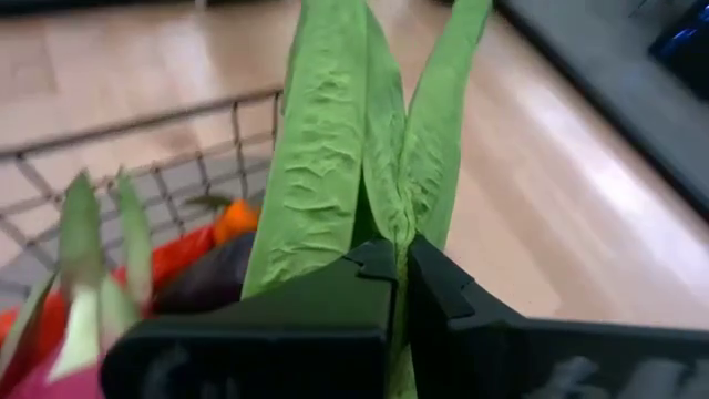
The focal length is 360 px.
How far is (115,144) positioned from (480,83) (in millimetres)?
413

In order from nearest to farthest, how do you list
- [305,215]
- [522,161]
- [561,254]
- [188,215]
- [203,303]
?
[305,215]
[203,303]
[188,215]
[561,254]
[522,161]

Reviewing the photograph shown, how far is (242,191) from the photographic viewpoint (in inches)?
12.57

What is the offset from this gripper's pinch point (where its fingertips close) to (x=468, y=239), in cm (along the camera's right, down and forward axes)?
(9.7, 1.8, 23.0)

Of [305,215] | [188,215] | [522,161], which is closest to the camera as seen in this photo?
[305,215]

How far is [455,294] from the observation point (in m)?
0.069

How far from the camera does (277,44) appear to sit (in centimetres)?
42.2

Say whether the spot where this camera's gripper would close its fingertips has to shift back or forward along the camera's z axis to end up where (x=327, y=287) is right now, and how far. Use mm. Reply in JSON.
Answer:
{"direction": "back", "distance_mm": 44}

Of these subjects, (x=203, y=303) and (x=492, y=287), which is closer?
(x=203, y=303)

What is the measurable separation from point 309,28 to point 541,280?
12.32 inches

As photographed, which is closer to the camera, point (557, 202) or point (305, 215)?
point (305, 215)

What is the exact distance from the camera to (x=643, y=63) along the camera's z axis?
7.170 feet

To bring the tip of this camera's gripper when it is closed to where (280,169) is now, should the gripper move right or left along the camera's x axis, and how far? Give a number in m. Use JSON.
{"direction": "left", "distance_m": 0.031}

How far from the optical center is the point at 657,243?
15.24 inches

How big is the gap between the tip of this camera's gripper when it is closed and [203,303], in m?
0.128

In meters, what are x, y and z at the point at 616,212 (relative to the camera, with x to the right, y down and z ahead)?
(0.293, 0.012, 0.398)

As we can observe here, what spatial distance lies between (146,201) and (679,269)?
52.3 centimetres

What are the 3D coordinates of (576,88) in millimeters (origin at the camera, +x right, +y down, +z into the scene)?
(313, -158, 501)

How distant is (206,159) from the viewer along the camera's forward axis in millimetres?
328

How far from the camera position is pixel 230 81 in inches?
14.96

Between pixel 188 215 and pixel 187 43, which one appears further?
pixel 187 43

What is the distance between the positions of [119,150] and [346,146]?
29.5 centimetres

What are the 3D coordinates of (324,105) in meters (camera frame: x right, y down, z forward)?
(-0.009, -0.029, 0.111)

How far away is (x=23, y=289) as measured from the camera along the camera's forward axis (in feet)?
0.799

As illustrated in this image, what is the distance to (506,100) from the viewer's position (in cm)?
45.6

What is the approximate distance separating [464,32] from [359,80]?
5.9 cm
